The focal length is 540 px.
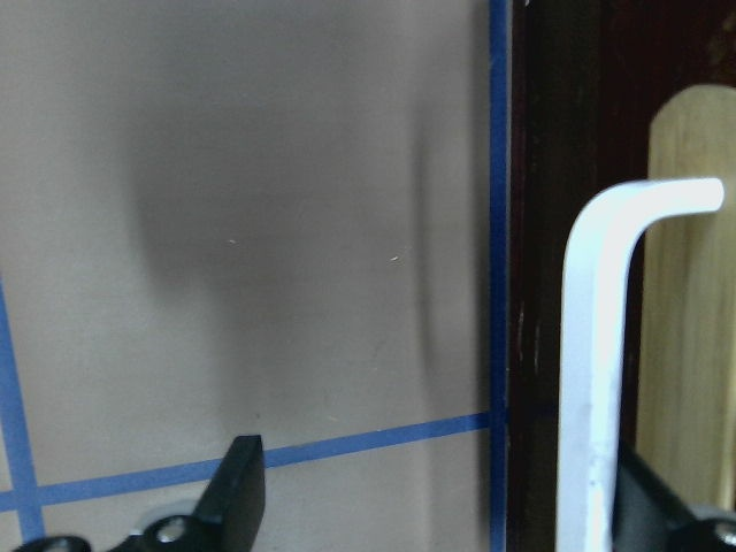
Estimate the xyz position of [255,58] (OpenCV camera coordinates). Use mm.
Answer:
(-55, -98, 242)

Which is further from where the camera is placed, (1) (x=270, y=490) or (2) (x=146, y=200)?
(1) (x=270, y=490)

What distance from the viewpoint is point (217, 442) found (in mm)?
272

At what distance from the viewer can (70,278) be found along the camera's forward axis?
23.9 centimetres

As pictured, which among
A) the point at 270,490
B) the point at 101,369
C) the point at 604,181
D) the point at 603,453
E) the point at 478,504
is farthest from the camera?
the point at 478,504

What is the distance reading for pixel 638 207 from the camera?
134mm

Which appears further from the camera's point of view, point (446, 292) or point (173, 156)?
point (446, 292)

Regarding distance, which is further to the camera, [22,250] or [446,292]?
[446,292]

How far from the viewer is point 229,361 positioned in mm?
266

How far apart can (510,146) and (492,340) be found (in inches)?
4.17

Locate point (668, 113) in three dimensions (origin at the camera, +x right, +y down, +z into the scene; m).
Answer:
(0.086, -0.048, 0.159)

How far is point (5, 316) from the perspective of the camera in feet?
0.769

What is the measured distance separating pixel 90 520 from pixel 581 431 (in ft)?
0.802

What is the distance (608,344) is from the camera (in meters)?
0.130

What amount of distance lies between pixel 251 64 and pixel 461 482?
253 mm

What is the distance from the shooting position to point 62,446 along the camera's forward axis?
25.2 centimetres

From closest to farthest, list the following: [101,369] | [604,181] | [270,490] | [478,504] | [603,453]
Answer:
1. [603,453]
2. [604,181]
3. [101,369]
4. [270,490]
5. [478,504]

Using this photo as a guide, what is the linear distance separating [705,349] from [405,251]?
0.516ft

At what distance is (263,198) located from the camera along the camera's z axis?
0.255 meters

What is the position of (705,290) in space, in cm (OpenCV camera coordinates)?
(8.8, 0.4, 14.5)

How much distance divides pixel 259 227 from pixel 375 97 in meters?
0.084

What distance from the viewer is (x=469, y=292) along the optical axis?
294 mm

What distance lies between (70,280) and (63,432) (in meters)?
0.073
